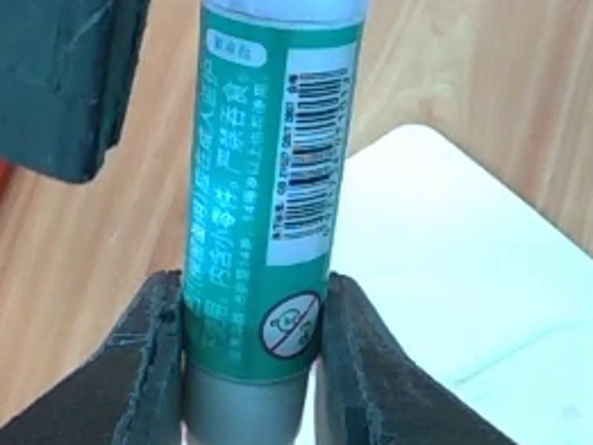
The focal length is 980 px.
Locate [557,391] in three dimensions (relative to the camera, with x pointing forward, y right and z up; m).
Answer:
(0.331, 0.086, -0.056)

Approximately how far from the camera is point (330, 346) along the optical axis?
11.8 centimetres

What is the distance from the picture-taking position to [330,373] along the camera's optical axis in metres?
0.108

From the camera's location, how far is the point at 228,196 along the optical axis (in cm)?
11.8

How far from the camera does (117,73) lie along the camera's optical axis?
8.6cm

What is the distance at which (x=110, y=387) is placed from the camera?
0.097 metres

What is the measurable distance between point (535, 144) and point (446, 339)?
7.8 centimetres

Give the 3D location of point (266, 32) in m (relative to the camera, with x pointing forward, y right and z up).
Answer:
(0.108, -0.003, 0.021)

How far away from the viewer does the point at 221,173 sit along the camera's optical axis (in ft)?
0.386

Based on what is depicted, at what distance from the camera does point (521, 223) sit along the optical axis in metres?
0.354

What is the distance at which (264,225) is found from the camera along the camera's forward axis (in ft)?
0.389

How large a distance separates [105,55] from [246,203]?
1.51 inches

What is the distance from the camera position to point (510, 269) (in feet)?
1.151

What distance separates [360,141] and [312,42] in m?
0.288

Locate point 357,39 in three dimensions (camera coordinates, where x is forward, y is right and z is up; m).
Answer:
(0.113, 0.007, 0.021)
